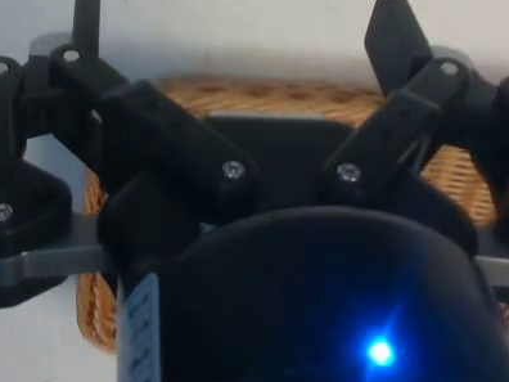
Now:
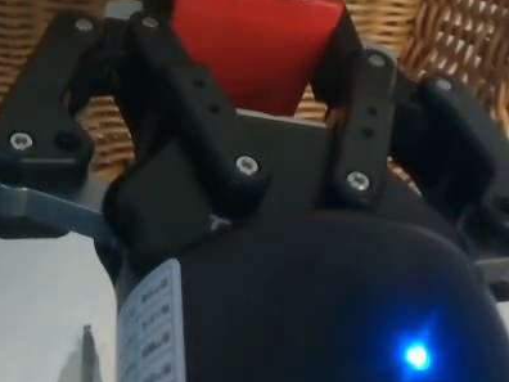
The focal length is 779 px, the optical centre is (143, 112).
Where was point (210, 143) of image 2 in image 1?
moved
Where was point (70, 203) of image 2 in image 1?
moved
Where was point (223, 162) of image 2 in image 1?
moved
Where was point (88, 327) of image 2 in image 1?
out of view
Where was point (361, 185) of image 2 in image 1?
moved
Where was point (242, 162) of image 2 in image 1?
moved
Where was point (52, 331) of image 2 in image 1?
out of view
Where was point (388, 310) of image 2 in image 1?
on the gripper
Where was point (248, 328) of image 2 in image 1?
on the gripper
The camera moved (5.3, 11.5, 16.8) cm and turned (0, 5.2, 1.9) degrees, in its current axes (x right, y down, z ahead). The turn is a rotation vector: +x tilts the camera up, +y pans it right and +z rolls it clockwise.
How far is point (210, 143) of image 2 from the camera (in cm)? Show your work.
Same point in image 1: it moved, so can't triangulate
Estimated depth ≈ 14.3 cm
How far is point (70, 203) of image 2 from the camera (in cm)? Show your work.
Same point in image 1: it moved, so can't triangulate
Estimated depth ≈ 14.6 cm
